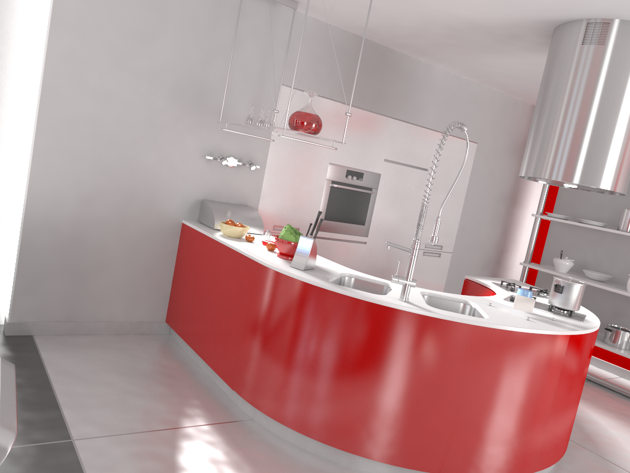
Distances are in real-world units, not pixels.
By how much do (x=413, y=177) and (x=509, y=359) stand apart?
284 centimetres

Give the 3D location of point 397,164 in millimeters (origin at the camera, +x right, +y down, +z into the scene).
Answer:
(774, -671, 5105)

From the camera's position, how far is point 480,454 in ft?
8.86

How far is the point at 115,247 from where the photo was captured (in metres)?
3.82

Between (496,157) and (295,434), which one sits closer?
(295,434)

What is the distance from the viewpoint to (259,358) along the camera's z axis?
9.83 feet

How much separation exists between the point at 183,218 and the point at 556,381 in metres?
2.69

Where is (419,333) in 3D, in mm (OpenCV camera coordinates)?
(496, 461, 2597)

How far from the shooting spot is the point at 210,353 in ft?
11.4

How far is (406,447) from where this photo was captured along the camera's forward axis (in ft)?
8.72

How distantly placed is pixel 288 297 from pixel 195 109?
1.78m

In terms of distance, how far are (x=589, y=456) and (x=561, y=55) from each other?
251cm

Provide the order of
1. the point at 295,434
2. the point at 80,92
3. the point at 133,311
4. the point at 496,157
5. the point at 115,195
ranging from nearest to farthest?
the point at 295,434
the point at 80,92
the point at 115,195
the point at 133,311
the point at 496,157

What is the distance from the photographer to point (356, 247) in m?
5.04

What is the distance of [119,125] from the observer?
3662mm

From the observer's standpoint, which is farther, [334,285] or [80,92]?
[80,92]

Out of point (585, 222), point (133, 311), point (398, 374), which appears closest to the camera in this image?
point (398, 374)

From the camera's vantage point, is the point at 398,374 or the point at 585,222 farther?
the point at 585,222

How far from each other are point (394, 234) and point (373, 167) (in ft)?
2.39

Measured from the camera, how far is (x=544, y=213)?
6382 mm

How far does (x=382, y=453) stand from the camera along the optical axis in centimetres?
267

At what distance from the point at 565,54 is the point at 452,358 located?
1998 millimetres

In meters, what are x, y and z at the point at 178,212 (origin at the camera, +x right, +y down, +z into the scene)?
(-1.00, -0.17, 4.02)
